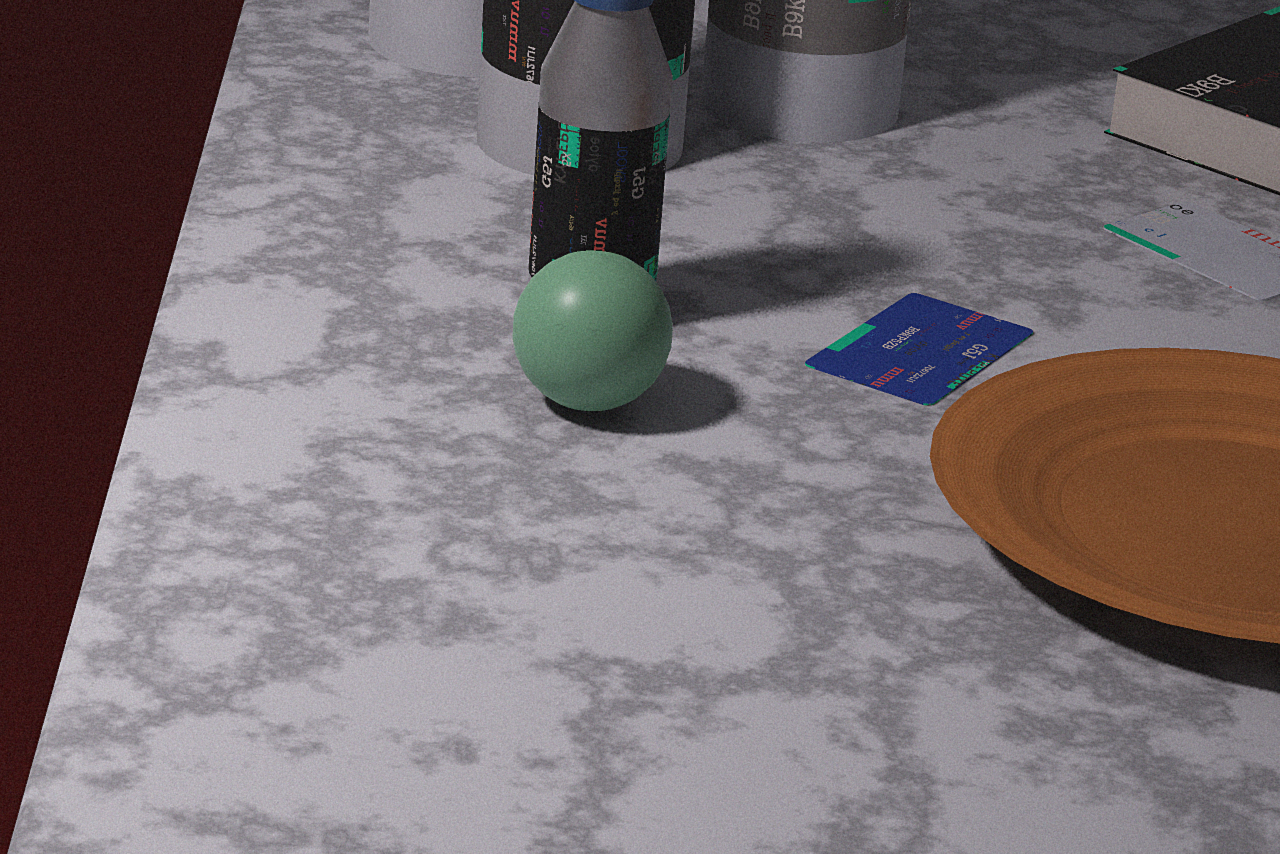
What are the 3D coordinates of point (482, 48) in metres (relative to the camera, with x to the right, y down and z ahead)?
(-0.066, -0.158, 1.376)

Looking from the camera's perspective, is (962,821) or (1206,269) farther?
(1206,269)

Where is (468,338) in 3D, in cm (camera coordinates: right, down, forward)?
(-6.3, -3.3, 122.0)

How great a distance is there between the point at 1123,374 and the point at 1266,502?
0.279ft

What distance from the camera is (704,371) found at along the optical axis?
1209mm

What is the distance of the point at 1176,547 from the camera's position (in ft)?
3.615

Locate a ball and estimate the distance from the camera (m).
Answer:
(592, 330), 1.137 m

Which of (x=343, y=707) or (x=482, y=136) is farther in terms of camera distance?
(x=482, y=136)

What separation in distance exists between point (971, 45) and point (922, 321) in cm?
32.6

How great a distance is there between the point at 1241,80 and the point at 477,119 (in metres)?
0.336

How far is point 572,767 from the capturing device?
96.0 centimetres

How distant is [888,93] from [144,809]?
620mm

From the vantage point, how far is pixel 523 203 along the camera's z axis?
134.0 centimetres

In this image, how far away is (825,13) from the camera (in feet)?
4.586

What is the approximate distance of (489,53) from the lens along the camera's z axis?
1.366 metres

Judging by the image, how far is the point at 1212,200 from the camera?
1.396 metres

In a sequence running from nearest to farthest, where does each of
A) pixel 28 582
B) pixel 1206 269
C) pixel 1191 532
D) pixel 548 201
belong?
pixel 1191 532 → pixel 548 201 → pixel 1206 269 → pixel 28 582

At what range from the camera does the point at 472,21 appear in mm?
1454
